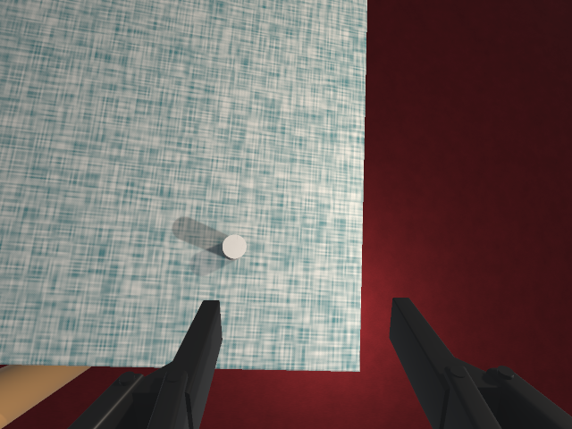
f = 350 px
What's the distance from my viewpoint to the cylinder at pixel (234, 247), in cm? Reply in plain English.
41.5 cm.

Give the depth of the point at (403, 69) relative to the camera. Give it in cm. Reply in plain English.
I'd say 148.9 cm.

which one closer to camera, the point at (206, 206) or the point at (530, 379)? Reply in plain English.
That's the point at (206, 206).

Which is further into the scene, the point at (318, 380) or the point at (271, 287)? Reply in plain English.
The point at (318, 380) is farther.

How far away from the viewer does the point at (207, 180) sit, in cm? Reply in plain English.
I'd estimate 47.2 cm.

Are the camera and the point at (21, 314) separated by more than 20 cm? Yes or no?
yes

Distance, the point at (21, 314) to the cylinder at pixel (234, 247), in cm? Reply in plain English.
The distance is about 26.0 cm.

